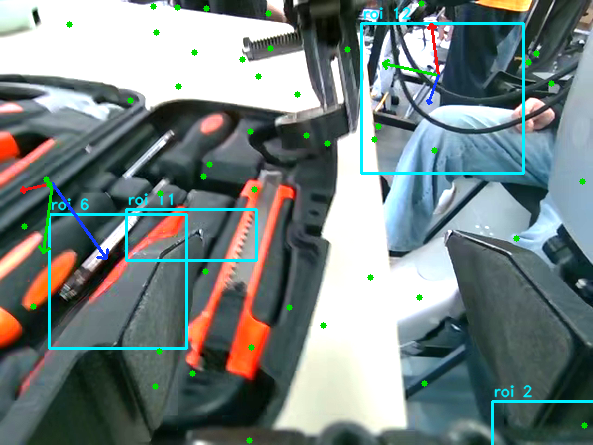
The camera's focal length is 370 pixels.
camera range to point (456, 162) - 95.6 cm
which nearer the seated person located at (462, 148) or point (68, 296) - point (68, 296)
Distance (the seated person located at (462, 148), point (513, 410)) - 97.8 cm
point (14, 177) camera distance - 18.6 cm
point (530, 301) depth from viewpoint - 6.8 cm
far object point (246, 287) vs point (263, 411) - point (246, 287)
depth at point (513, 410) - 7.2 cm
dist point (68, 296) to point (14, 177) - 8.2 cm
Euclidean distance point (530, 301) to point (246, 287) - 10.8 cm
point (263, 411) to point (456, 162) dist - 96.8 cm
